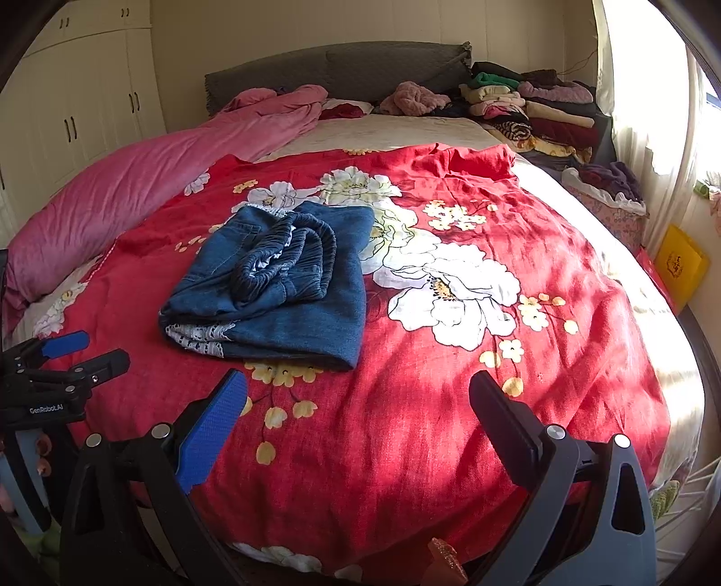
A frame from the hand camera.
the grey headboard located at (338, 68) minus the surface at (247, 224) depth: 121.2 centimetres
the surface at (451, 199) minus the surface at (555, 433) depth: 35.5 centimetres
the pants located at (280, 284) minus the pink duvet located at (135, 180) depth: -25.1 centimetres
